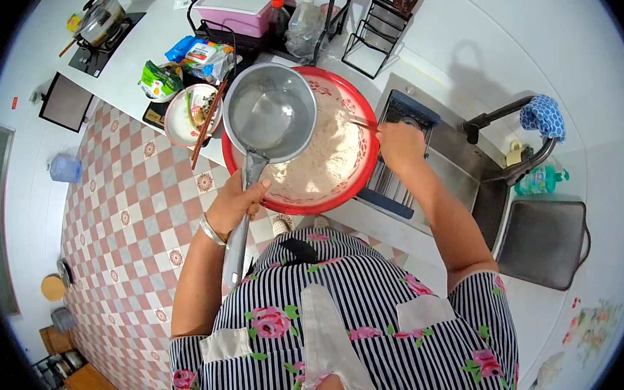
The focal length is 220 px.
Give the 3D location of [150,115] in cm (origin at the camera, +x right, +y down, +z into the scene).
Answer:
(-49.6, -23.5, 50.8)

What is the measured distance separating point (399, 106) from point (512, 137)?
0.545 m

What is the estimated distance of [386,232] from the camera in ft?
1.951

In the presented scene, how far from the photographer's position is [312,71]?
49.6 centimetres

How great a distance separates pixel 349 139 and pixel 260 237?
95.7 cm

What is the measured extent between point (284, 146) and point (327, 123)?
0.503 feet

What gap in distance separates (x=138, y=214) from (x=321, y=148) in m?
1.597

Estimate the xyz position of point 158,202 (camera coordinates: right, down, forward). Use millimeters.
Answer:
(-1138, 70, 1350)

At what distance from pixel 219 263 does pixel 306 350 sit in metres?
0.191

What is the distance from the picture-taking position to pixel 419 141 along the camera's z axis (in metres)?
0.347

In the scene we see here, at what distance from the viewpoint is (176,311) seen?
0.282 m

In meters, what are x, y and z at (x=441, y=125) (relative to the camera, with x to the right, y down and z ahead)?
(0.452, -0.240, 0.643)

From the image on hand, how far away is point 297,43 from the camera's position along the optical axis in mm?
503

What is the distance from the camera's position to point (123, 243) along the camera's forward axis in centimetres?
132.2

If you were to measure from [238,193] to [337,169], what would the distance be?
289 mm

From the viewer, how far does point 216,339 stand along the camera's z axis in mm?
207

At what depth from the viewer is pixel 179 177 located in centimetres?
135.9

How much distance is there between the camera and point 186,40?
0.462 m

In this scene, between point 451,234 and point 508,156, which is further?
point 508,156
